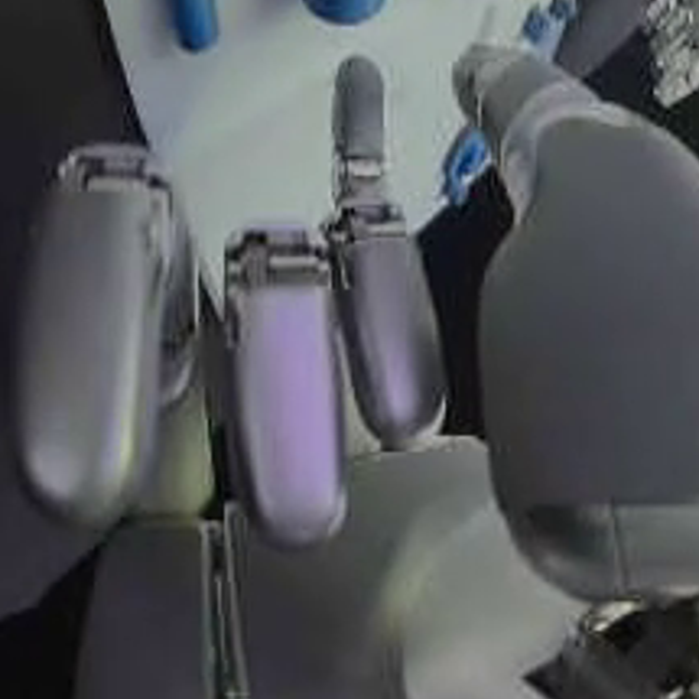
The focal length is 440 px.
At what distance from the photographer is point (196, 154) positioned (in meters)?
0.171

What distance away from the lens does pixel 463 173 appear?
363 mm

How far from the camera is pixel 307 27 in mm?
161

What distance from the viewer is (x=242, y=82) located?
0.161 m

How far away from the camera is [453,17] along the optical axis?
219 millimetres

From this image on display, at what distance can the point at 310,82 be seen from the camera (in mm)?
185

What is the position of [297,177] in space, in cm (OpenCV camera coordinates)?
(-2.9, -7.2, 22.5)

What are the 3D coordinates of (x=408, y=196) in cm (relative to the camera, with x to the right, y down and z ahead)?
(4.7, -9.9, 34.3)

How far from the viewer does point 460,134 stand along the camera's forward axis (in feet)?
1.092

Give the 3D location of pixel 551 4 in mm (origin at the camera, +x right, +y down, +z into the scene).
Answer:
(159, -219, 276)

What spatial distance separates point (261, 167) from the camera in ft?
0.666

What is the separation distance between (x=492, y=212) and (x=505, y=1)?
272mm

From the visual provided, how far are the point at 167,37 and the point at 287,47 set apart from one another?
5.5cm

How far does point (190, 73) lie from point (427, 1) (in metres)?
0.131

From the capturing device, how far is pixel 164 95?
0.461 feet

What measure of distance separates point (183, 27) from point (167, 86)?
29mm
